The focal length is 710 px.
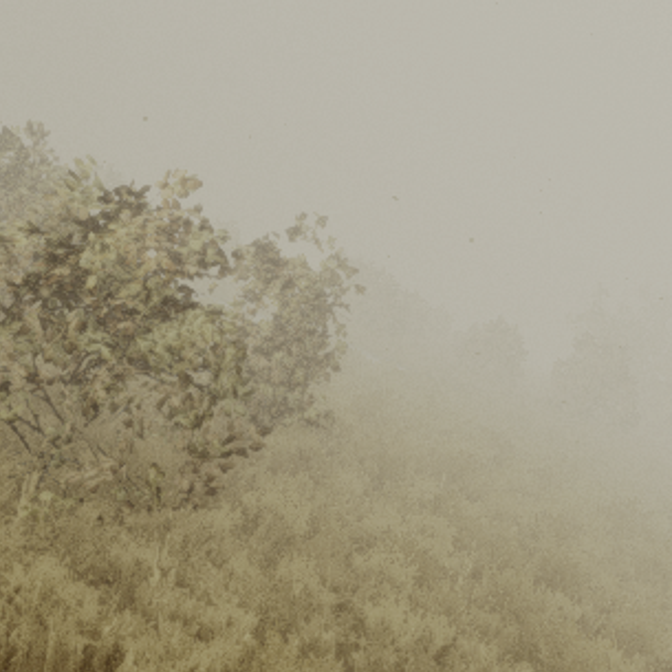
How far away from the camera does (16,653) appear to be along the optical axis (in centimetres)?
436

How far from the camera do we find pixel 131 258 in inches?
245

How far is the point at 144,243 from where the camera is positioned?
626 centimetres

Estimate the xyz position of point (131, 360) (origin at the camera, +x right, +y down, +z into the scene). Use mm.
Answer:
(-1713, 235, 6734)

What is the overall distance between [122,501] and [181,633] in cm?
228

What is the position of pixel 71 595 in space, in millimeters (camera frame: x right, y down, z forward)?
(-1479, 1534, 4490)

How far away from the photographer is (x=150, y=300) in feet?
20.6

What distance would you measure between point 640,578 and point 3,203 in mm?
10256

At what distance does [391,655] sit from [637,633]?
3198 mm

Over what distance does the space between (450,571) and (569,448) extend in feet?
37.8

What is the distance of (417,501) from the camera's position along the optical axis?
9.57m

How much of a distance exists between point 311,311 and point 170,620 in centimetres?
526

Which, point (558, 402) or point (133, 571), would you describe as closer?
point (133, 571)

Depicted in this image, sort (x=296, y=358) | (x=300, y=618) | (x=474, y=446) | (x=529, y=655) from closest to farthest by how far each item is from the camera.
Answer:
(x=300, y=618)
(x=529, y=655)
(x=296, y=358)
(x=474, y=446)

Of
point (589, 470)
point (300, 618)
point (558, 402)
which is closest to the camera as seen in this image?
point (300, 618)

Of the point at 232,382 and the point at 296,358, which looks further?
the point at 296,358

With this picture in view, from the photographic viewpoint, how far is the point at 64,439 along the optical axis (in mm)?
6883

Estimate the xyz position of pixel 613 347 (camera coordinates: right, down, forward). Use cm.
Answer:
(1062, 45, 2531)

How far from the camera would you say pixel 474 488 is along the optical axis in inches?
427

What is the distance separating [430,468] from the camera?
1133cm

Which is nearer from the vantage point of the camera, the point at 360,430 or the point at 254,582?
the point at 254,582
